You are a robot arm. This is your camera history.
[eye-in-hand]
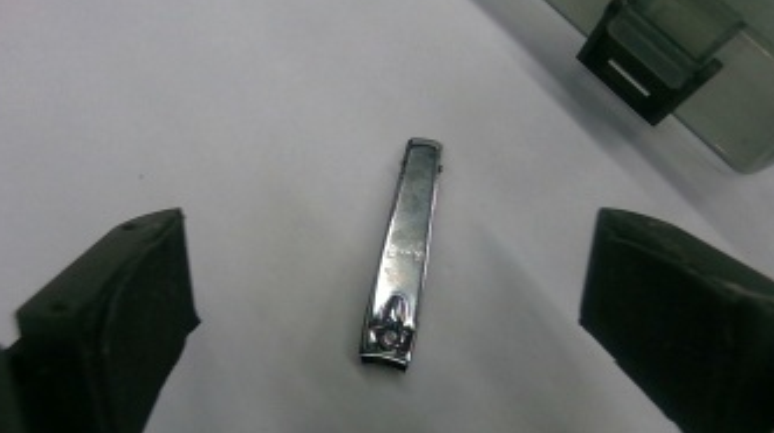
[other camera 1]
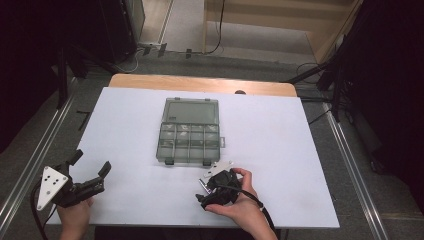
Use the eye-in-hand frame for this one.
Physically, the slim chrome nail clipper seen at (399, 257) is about fifty-six millimetres in length.
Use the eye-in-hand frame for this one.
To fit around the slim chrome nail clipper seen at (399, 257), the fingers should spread ten millimetres.
